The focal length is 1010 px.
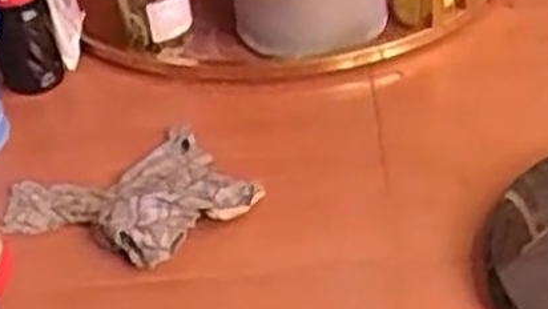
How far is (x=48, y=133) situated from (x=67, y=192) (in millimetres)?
165

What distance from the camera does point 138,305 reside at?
40.65 inches

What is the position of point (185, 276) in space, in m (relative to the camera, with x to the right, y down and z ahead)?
(-0.091, 0.126, 1.051)

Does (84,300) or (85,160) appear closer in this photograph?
(84,300)

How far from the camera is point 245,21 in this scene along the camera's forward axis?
131.8 centimetres

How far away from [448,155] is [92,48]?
0.501 meters

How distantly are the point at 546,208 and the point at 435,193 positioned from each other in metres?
0.118

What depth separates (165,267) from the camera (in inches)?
41.48

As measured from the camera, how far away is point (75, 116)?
4.263ft

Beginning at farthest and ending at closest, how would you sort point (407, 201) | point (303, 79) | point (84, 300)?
1. point (303, 79)
2. point (407, 201)
3. point (84, 300)

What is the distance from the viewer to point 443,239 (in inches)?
41.18

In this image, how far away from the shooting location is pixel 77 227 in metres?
1.109

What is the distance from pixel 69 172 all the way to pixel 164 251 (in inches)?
9.07

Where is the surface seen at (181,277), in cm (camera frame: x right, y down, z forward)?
(-9.6, 12.7, 105.1)

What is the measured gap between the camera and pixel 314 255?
1.053 m

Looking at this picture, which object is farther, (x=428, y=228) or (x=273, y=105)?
(x=273, y=105)

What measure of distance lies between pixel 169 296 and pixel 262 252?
0.351 ft

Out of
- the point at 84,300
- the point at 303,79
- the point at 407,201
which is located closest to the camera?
the point at 84,300

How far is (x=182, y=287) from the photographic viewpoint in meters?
1.042

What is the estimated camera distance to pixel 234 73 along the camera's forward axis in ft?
4.147

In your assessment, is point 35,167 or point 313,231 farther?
point 35,167

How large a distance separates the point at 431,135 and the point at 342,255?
0.688 ft

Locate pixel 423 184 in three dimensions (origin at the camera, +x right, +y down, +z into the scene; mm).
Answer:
(170, 34, 1155)
